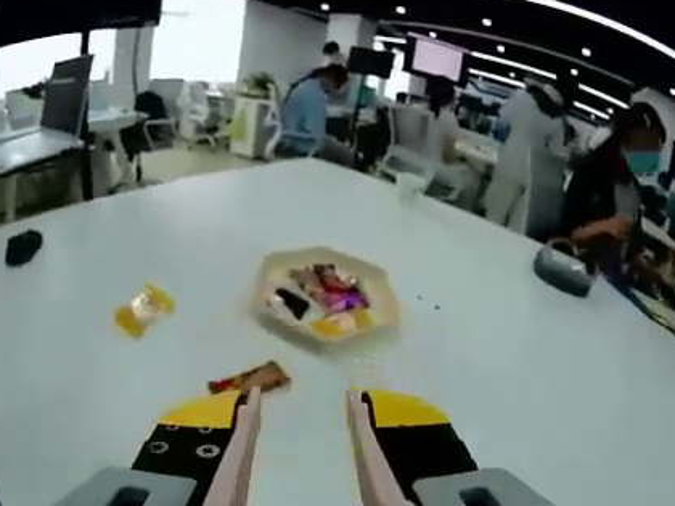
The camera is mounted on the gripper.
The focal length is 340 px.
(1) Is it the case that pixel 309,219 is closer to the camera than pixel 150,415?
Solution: no
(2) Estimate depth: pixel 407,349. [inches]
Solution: 16.9 in
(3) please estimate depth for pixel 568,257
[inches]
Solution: 26.1 in
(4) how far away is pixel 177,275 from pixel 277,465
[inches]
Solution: 12.8 in
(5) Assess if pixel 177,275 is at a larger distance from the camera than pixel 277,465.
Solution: yes
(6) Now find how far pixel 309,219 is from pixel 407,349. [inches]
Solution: 16.0 in
